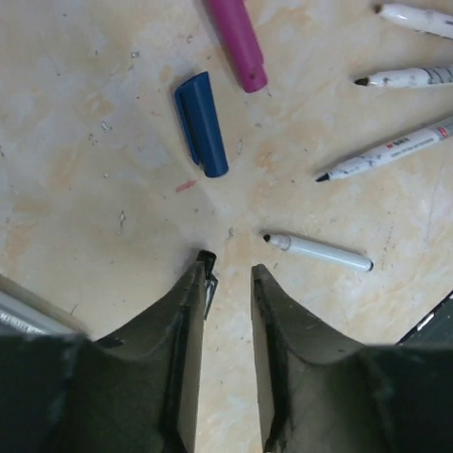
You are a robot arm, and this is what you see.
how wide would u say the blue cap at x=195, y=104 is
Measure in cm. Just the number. 1.4
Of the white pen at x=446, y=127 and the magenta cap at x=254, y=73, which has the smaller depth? magenta cap
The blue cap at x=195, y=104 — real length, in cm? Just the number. 4.0
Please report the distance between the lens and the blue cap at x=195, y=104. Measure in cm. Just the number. 14.2
